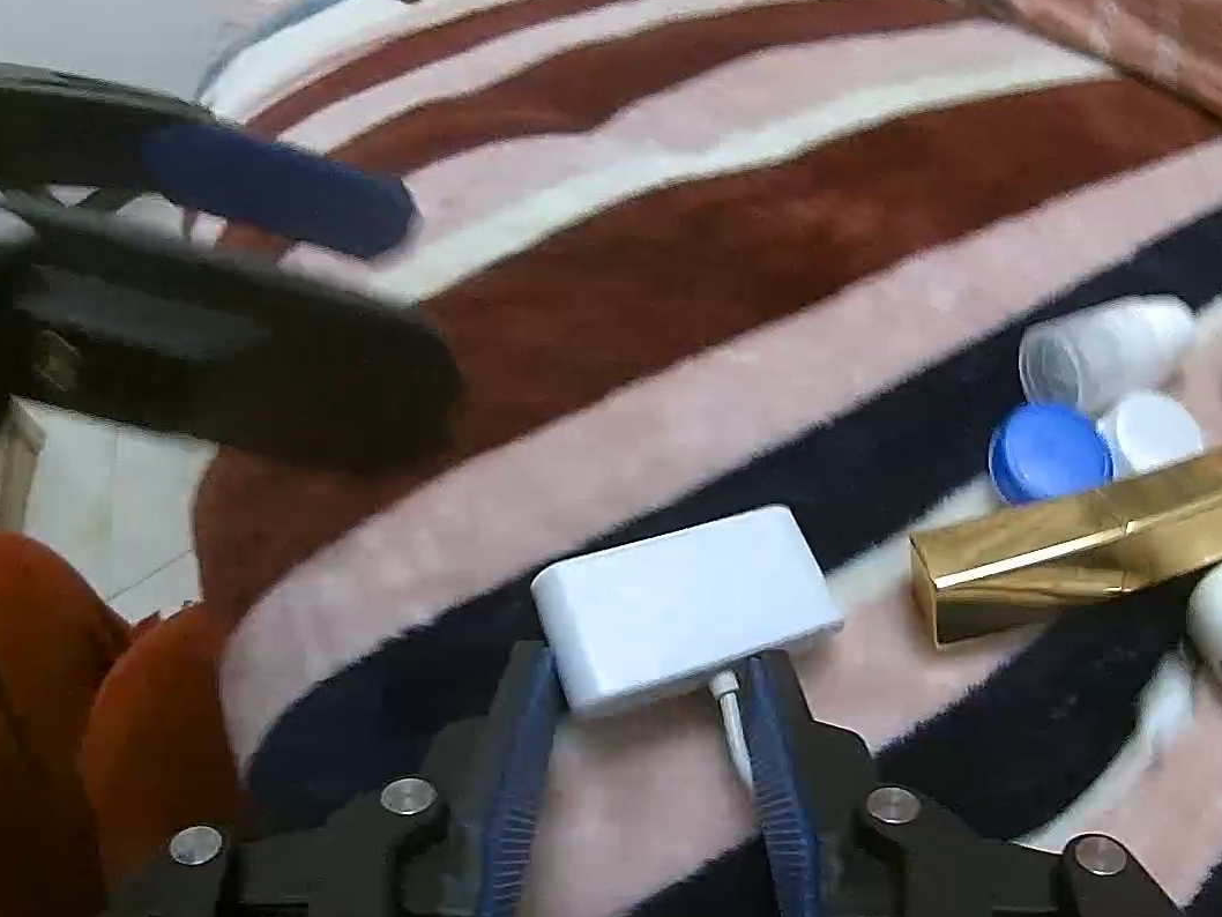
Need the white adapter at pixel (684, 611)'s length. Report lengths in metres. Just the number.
0.051
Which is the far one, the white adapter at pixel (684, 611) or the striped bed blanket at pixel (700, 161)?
striped bed blanket
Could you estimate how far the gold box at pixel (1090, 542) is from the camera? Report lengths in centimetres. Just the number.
11.9
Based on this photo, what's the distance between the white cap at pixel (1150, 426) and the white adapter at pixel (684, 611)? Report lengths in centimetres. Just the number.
12.2
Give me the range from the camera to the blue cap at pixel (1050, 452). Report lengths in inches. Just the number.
5.5
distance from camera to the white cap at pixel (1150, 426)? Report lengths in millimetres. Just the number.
139
